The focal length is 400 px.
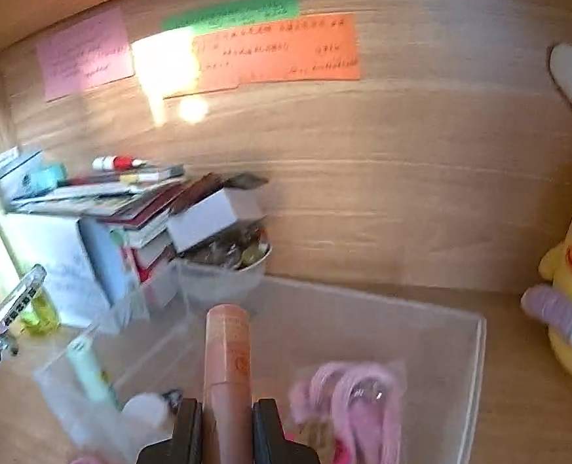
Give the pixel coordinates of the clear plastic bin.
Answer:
[470, 390]

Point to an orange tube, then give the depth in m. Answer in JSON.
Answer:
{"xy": [227, 429], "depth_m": 0.105}

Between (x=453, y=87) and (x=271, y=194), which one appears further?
(x=271, y=194)

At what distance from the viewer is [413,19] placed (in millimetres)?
312

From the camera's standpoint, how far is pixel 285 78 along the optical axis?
0.370 meters

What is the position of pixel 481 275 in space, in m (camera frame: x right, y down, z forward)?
(0.205, 0.036, 0.387)

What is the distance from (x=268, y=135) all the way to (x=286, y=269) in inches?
5.84

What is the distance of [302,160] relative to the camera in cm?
40.0

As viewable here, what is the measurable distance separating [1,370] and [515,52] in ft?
1.924

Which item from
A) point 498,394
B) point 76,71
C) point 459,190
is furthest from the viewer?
point 76,71

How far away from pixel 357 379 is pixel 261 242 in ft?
0.569

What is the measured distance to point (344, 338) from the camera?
29.1 centimetres

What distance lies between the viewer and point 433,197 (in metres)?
0.375

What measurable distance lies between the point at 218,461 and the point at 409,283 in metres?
0.350

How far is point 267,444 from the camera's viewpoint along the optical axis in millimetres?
89

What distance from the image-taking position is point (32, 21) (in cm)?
34.5

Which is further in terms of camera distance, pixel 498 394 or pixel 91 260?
pixel 91 260

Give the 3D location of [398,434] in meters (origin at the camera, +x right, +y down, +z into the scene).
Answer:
(0.070, 0.115, 0.212)

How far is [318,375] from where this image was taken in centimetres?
26.6
